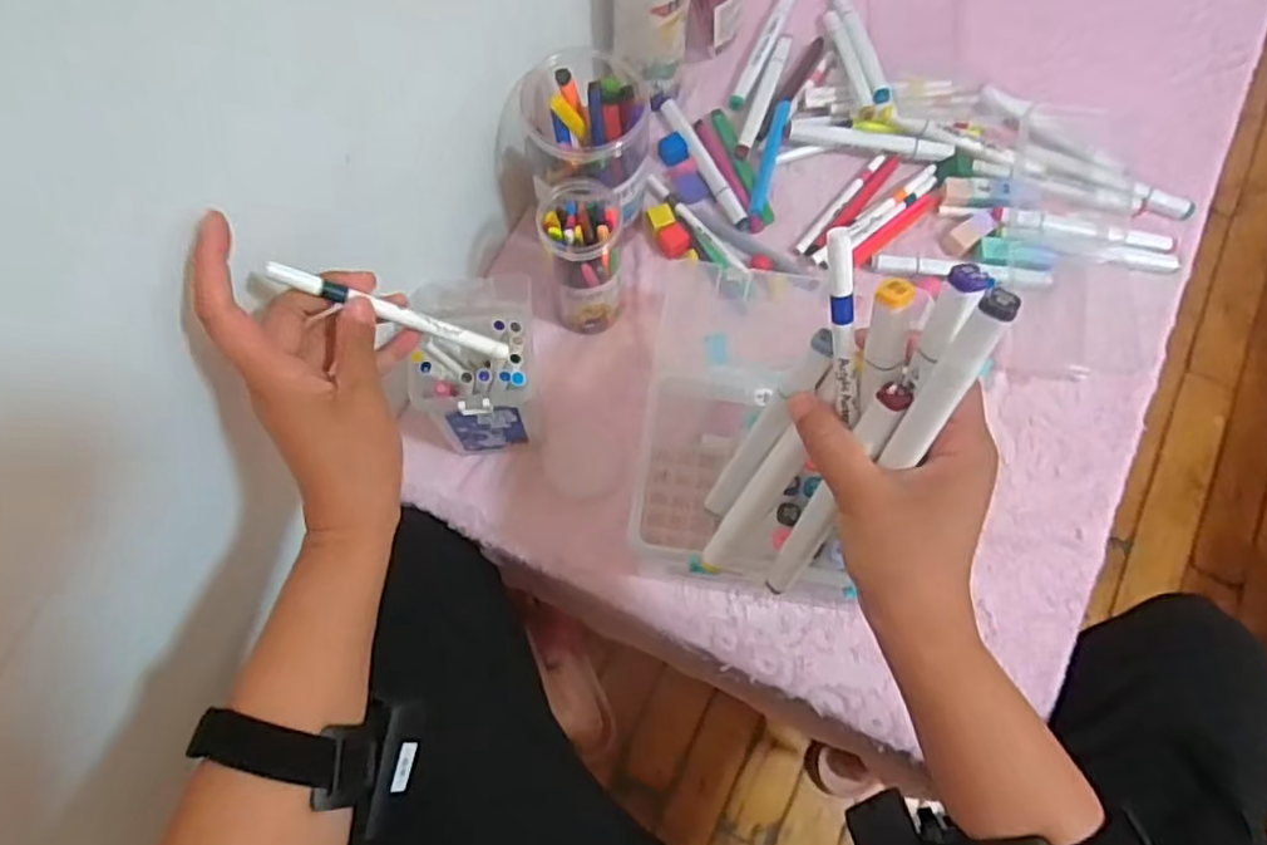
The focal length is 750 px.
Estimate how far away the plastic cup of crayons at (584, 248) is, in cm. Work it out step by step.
Opposite edges: (580, 180), (580, 333)
True size across the view ~ 12.1 cm
Size in pixels = 333 - 180 = 153 px
Distance from the camera = focal length * true size / size in pixels = 750 * 12.1 / 153 = 59.3 cm
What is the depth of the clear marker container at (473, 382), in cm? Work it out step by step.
Opposite edges: (469, 279), (469, 453)
True size across the view ~ 13.1 cm
Size in pixels = 453 - 279 = 174 px
Distance from the camera = focal length * true size / size in pixels = 750 * 13.1 / 174 = 56.5 cm
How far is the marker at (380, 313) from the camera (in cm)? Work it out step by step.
Opposite edges: (263, 267), (511, 356)
True size across the view ~ 14.1 cm
Size in pixels = sqrt((511 - 263)**2 + (356 - 267)**2) = 263 px
Distance from the camera = focal length * true size / size in pixels = 750 * 14.1 / 263 = 40.2 cm
